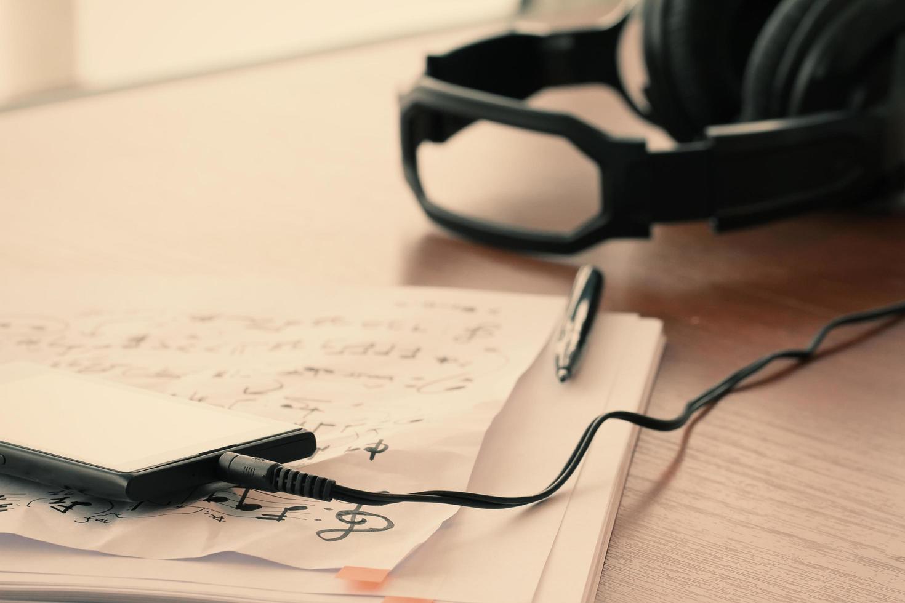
- the black pen further than 10 inches from cam
Answer in JSON.
- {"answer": true}
- What depth does the camera see the orange sticky note at x=363, y=574 at in inches? Answer in JSON.
- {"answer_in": 16.7}
- camera to the cable connector ribbing distance pls
Report lengths in inches. Answer in JSON.
- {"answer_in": 17.9}
- How far into the scene is the spot at x=193, y=304, counting from the camera in inches? Answer in JSON.
- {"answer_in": 25.7}
- Is the spot at x=221, y=498 nearer than 13 inches to the camera or not? Answer in JSON.
- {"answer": false}
